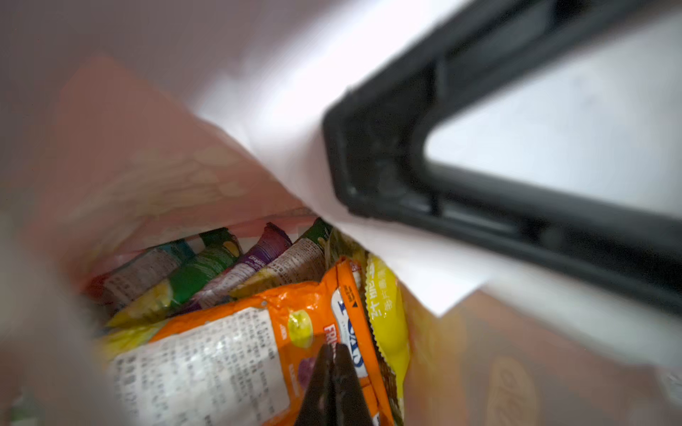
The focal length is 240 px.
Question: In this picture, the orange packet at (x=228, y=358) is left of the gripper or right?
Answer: Left.

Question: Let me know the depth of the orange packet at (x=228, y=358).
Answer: 9 cm.

